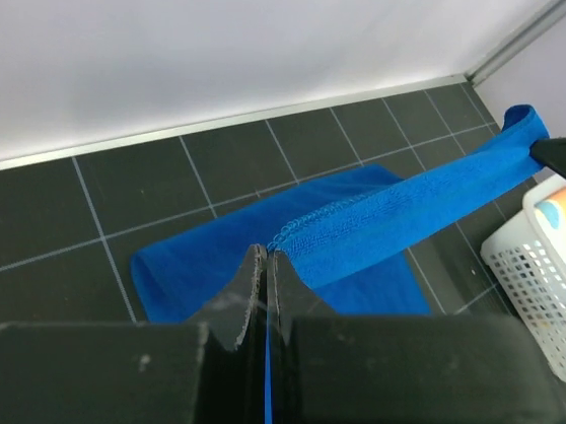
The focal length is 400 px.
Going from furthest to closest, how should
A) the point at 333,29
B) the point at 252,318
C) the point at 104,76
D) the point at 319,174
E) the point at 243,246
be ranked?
the point at 319,174, the point at 333,29, the point at 243,246, the point at 104,76, the point at 252,318

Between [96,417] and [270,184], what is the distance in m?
0.41

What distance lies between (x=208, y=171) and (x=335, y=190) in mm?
145

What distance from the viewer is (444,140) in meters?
0.61

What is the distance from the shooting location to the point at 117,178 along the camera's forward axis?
1.195ft

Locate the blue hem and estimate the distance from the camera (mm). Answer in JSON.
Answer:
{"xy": [397, 222], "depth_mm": 205}

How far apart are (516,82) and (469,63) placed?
97 mm

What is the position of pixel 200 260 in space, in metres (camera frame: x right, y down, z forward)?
(-0.074, 0.043, 0.356)

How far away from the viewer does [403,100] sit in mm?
605

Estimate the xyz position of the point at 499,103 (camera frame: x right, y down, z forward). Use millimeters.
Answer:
(402, -201, 739)

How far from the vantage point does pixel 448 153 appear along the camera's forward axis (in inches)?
23.58

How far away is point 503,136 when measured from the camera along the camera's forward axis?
303 millimetres

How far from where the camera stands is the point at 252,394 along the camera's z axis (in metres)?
0.06

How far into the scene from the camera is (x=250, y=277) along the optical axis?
11.1 centimetres

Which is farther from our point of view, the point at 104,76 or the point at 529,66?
the point at 529,66

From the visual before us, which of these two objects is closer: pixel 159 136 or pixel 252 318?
pixel 252 318

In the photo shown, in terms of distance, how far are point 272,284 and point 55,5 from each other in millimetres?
240

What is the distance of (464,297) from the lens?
491mm
